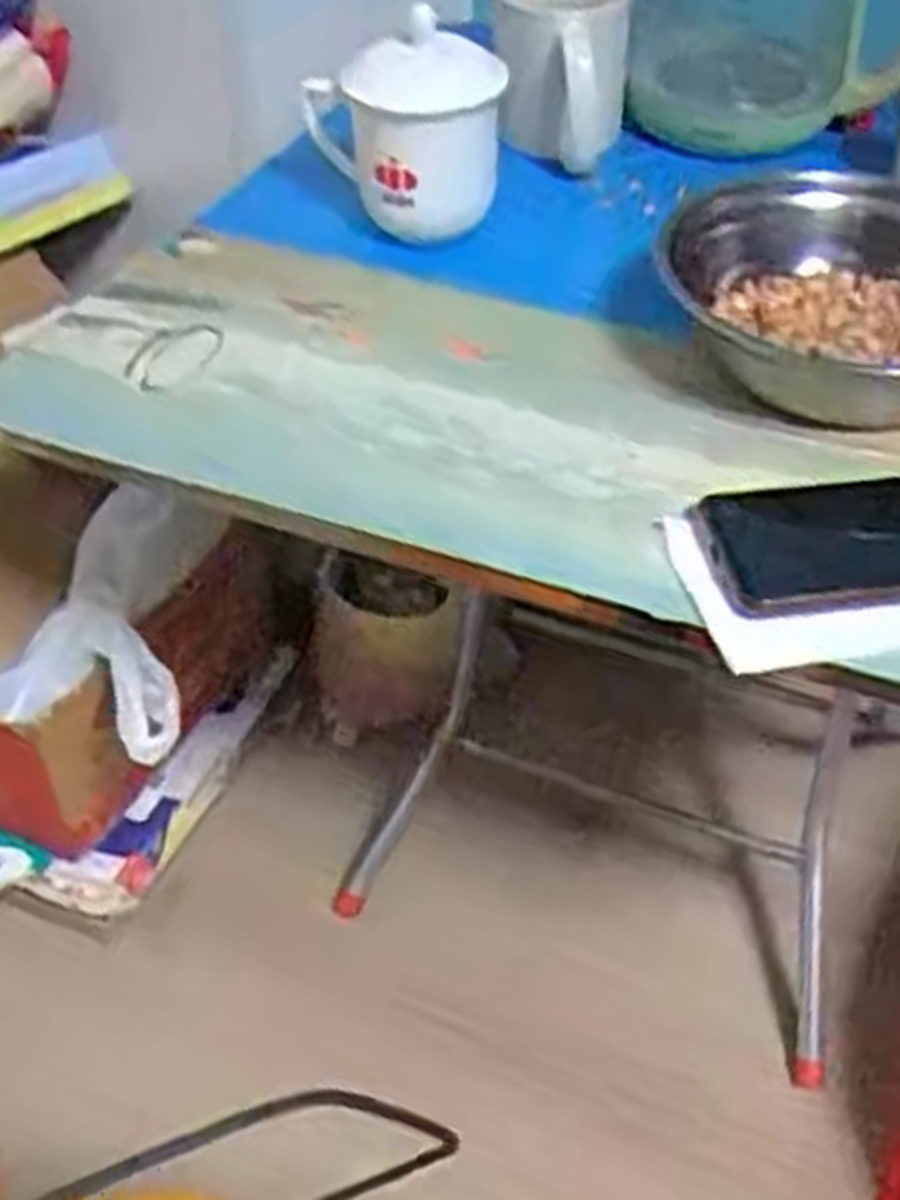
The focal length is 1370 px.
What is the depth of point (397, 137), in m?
0.70
